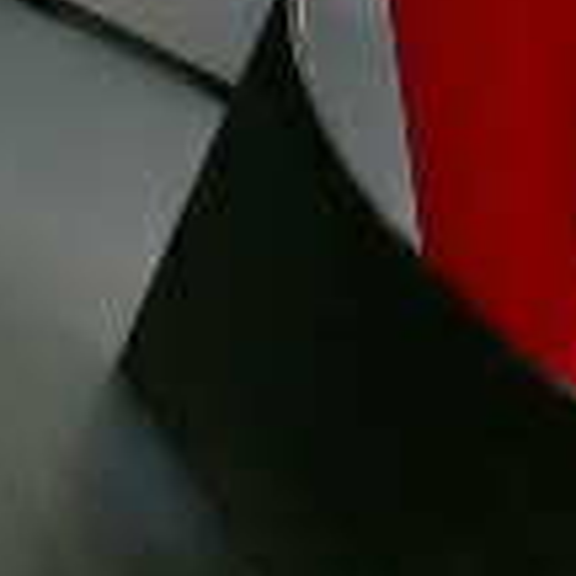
[request] Give me the range from the camera to the point at (280, 173).
[reply] 17.5 centimetres
[request] I'm wondering how far the point at (429, 141) is from the point at (381, 418).
[reply] 4.3 centimetres
[request] Tell me which of the point at (173, 280) and the point at (136, 24) sits nearer to the lens.
[reply] The point at (173, 280)
[request] distance camera the point at (114, 125)
[reply] 32.8 centimetres
[request] Tell me the distance between the camera and the point at (226, 552).
[reply] 16.8 centimetres
[request] how far away is the point at (226, 552) from the point at (173, 280)
[reply] 4.8 centimetres
